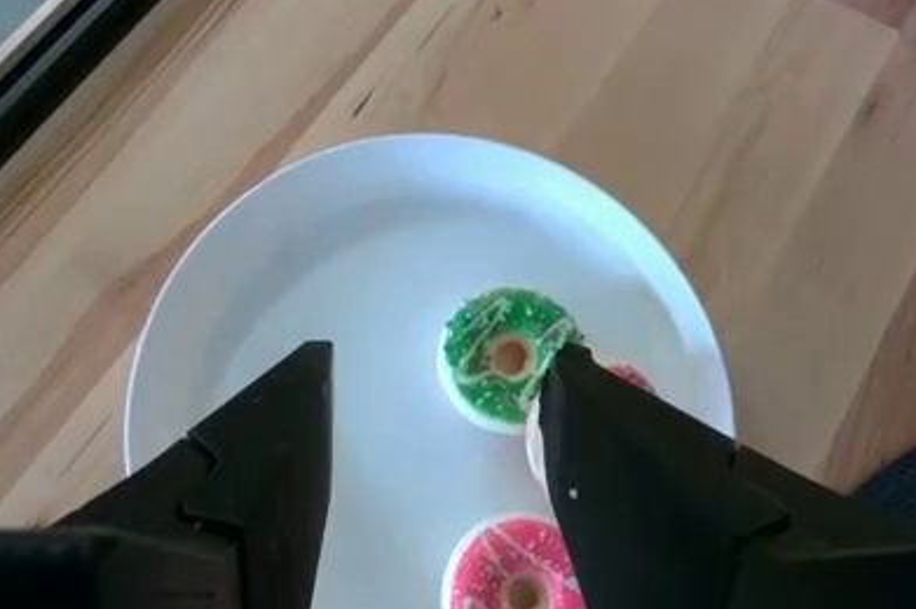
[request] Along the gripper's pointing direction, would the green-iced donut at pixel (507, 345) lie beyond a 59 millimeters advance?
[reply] Yes
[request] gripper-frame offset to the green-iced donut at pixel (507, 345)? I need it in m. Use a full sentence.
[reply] Using the gripper's own axes, the move from the fingertips to the green-iced donut at pixel (507, 345) is 0.034 meters to the right, 0.067 meters down and 0.146 meters forward.
